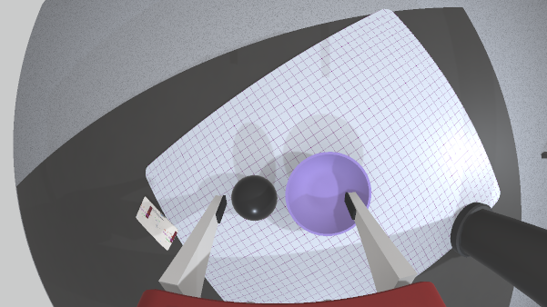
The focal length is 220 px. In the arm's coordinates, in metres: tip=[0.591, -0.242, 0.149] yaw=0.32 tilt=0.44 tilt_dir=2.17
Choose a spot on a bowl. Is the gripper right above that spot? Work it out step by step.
Bowl: at (326, 193)
Where the gripper would land: (293, 186)
Error right in the image ~ 0.040 m
Error up in the image ~ -0.011 m
Image right, in the arm's axes = (cos(yaw), sin(yaw)) = (cos(0.32), sin(0.32)) = (0.949, 0.315)
Image up, in the arm's axes = (-sin(yaw), cos(yaw)) = (-0.315, 0.949)
Move = error right * image right + error up * image up = 0.040 * (0.949, 0.315) + (-0.011) * (-0.315, 0.949) = (0.041, 0.002) m
New position = tip + move = (0.591, -0.242) + (0.041, 0.002) = (0.632, -0.240) m
Length of the move = sqrt(0.041**2 + 0.002**2) = 0.041 m
Lined up (within 0.02 m)? 0.041 >= 0.02, so no
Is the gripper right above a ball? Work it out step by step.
Ball: at (254, 198)
Where the gripper would land: (293, 186)
Error right in the image ~ -0.041 m
Error up in the image ~ -0.009 m
Image right, in the arm's axes = (cos(yaw), sin(yaw)) = (cos(0.32), sin(0.32)) = (0.949, 0.315)
Image up, in the arm's axes = (-sin(yaw), cos(yaw)) = (-0.315, 0.949)
Move = error right * image right + error up * image up = -0.041 * (0.949, 0.315) + (-0.009) * (-0.315, 0.949) = (-0.036, -0.021) m
New position = tip + move = (0.591, -0.242) + (-0.036, -0.021) = (0.555, -0.263) m
Length of the move = sqrt((-0.036)**2 + (-0.021)**2) = 0.042 m
Lined up (within 0.02 m)? 0.042 >= 0.02, so no
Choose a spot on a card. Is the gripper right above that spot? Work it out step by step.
Card: at (157, 223)
Where the gripper would land: (293, 186)
Error right in the image ~ -0.234 m
Error up in the image ~ -0.076 m
Image right, in the arm's axes = (cos(yaw), sin(yaw)) = (cos(0.32), sin(0.32)) = (0.949, 0.315)
Image up, in the arm's axes = (-sin(yaw), cos(yaw)) = (-0.315, 0.949)
Move = error right * image right + error up * image up = -0.234 * (0.949, 0.315) + (-0.076) * (-0.315, 0.949) = (-0.198, -0.146) m
New position = tip + move = (0.591, -0.242) + (-0.198, -0.146) = (0.393, -0.388) m
Length of the move = sqrt((-0.198)**2 + (-0.146)**2) = 0.246 m
Lined up (within 0.02 m)? 0.246 >= 0.02, so no
